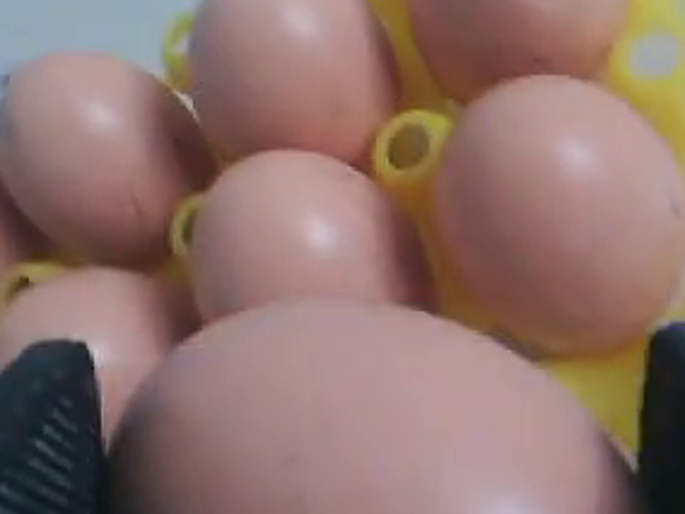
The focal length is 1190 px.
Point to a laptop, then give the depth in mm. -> laptop not visible
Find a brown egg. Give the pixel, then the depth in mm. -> (384, 512), 98 mm
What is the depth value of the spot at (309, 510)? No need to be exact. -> roughly 100 mm
